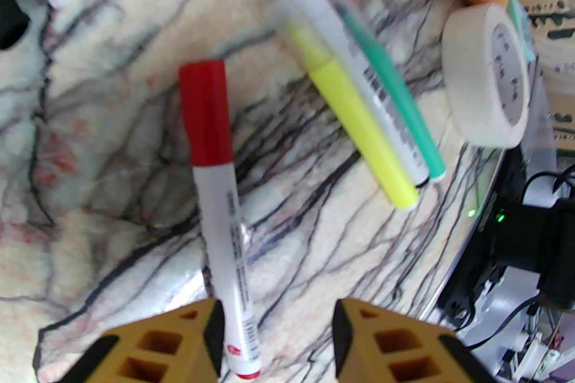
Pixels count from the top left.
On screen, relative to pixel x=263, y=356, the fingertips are higher.
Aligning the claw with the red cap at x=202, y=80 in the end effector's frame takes 2 cm to the left and 6 cm up.
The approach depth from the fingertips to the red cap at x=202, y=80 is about 5 cm.
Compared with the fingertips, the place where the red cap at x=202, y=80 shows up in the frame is higher.
